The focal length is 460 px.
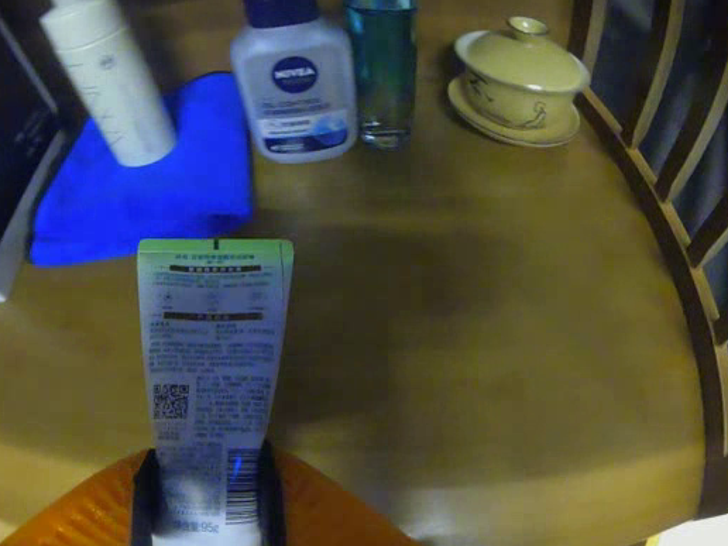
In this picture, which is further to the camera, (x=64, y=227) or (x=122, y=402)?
(x=64, y=227)

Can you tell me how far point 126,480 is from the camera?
0.10 metres

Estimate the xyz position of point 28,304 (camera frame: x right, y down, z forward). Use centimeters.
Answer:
(-19.4, 2.2, 21.9)

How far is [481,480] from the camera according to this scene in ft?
0.56

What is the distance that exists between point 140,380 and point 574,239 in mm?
239

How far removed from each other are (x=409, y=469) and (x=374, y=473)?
0.01m

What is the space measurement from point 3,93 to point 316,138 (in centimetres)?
22.6

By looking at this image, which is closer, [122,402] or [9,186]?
[122,402]

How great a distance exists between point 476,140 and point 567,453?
0.694 ft

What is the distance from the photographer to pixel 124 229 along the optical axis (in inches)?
9.28

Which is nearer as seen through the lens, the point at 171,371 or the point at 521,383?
the point at 171,371

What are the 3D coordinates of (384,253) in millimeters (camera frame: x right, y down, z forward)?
(11, -11, 234)

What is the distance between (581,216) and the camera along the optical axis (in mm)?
244

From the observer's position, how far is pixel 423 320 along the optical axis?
21.3 centimetres

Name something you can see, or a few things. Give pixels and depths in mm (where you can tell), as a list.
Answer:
- tall white pump bottle (102, 57): 208 mm
- saucer (528, 136): 269 mm
- bright blue folded cloth (151, 191)
- curved slatted wooden rail (659, 170)
- round wooden countertop (476, 353): 203 mm

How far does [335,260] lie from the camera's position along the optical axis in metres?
0.23

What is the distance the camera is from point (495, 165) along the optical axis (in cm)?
26.8

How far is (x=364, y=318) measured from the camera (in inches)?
8.41
